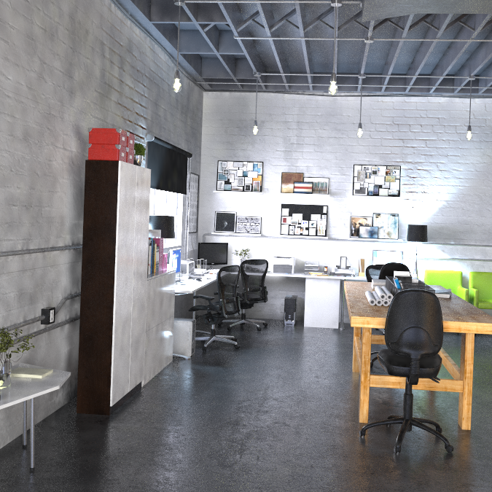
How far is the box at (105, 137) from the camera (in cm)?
529.8
